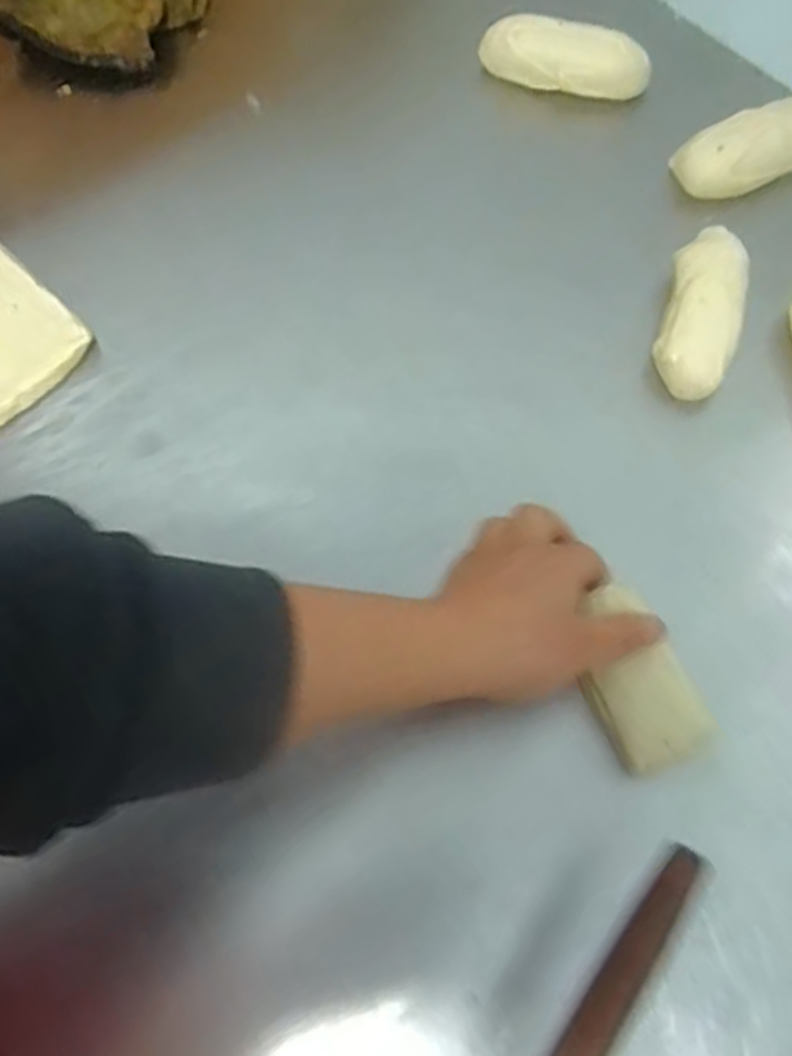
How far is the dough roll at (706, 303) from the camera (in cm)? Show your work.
Opposite edges: (724, 226), (681, 401)
Physical size ≈ 11.6 cm
Size in pixels = √((724 - 681)² + (401 - 226)²) = 180 px
Focal length ≈ 890 px
Distance = focal length · physical size / size in pixels = 890 · 11.6 / 180 = 57.4 cm
